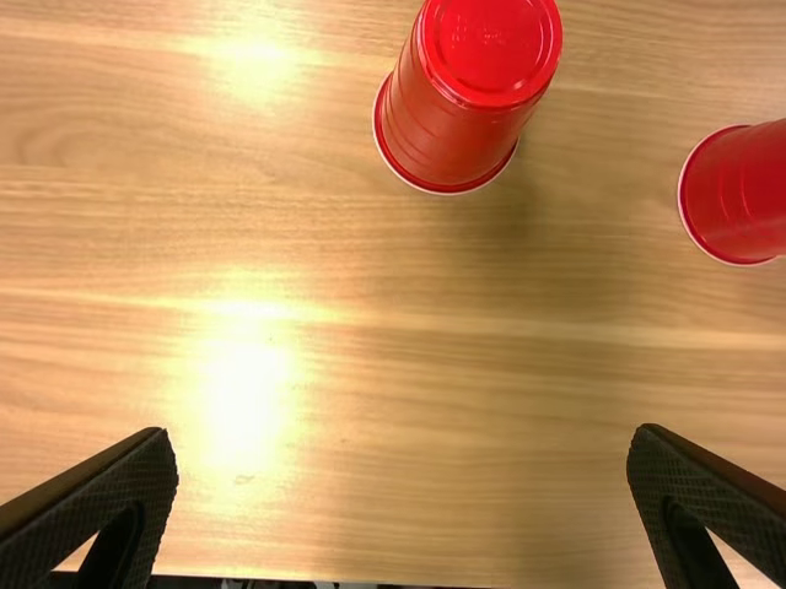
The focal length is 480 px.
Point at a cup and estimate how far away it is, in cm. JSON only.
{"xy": [470, 76], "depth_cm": 20.1}
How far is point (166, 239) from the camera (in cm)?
30.3
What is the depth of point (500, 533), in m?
0.326
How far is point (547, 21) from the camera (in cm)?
20.1
